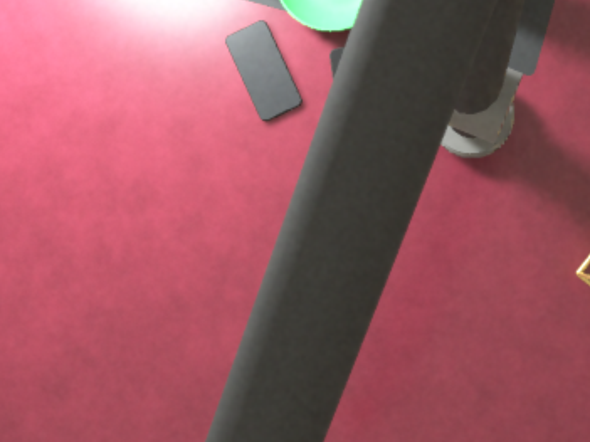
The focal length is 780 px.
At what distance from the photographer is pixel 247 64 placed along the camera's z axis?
1.193m

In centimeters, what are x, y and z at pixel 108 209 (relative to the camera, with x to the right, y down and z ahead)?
(-27.5, -1.9, 124.6)

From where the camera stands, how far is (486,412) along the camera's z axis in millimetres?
1108

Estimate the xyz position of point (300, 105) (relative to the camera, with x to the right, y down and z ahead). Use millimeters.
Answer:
(9, -173, 1177)

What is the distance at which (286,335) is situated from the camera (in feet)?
1.510

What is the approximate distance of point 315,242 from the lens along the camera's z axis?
44.3 cm

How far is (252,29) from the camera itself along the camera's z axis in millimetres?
1193

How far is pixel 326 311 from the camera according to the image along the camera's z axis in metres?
0.452

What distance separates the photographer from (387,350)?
1.144 meters

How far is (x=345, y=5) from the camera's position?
3.824 ft
